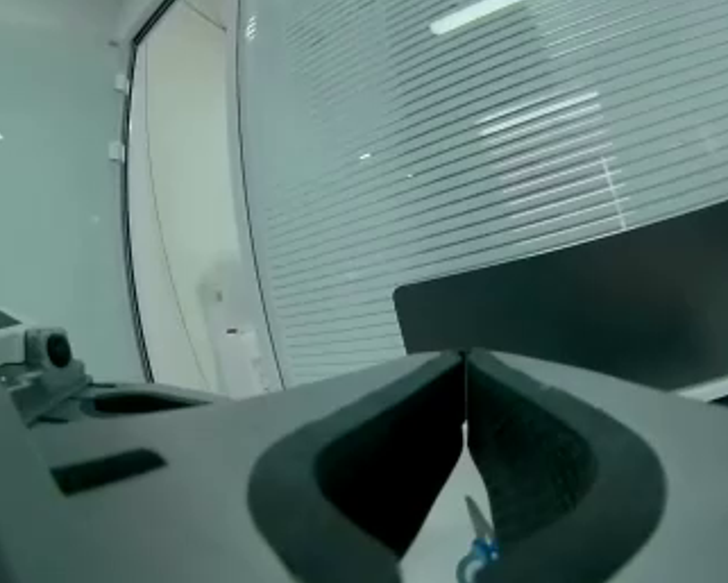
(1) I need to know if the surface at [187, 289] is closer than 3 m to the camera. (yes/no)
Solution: Yes
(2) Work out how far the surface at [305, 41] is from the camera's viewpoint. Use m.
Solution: Around 0.668 m
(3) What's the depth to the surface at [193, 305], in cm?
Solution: Around 186.0 cm
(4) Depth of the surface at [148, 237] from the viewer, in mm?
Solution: Around 1648 mm
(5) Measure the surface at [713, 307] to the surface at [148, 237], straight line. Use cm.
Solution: Around 203.2 cm
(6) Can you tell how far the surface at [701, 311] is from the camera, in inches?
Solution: Around 12.5 in
